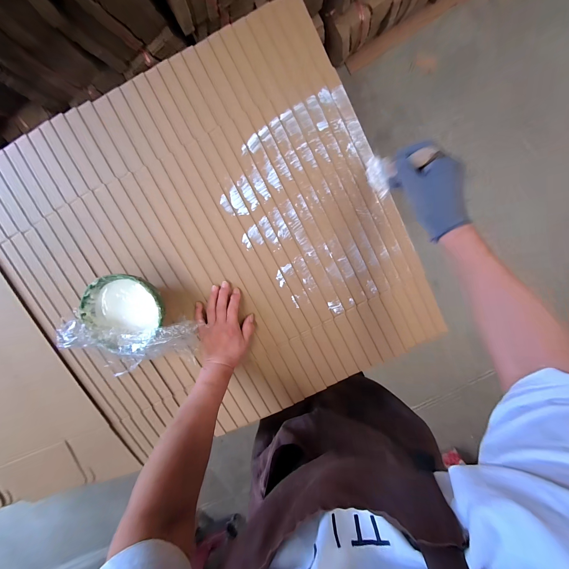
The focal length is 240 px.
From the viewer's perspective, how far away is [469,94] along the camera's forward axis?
1.11 metres

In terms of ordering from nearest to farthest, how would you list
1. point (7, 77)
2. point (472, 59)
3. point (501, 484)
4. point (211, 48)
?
point (501, 484)
point (211, 48)
point (7, 77)
point (472, 59)

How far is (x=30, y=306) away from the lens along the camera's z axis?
1.582ft

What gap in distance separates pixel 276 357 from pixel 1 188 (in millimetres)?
611

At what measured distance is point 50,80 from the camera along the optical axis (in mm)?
695

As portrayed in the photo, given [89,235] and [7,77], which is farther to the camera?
[7,77]

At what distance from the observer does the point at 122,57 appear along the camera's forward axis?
73.2 centimetres

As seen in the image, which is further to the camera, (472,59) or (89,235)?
(472,59)

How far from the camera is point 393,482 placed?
0.40 metres

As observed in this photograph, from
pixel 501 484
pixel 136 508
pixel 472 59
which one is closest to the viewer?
pixel 501 484

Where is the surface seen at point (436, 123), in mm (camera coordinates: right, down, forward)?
(703, -744, 1130)

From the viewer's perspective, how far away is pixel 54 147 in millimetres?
446

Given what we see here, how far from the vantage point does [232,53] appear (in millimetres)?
423

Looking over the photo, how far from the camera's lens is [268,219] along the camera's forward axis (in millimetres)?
465

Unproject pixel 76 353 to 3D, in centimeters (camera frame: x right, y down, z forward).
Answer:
(-41.5, 13.8, 48.9)

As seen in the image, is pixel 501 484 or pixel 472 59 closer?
pixel 501 484

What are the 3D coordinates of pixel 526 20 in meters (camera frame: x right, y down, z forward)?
(1.055, -1.152, 1.065)

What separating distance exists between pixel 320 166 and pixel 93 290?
0.45 meters

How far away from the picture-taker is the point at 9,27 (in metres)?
0.53

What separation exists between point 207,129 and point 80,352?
0.50 meters

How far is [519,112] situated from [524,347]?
72.25 inches

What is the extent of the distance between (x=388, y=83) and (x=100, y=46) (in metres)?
1.09

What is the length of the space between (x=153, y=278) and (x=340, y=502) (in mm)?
453
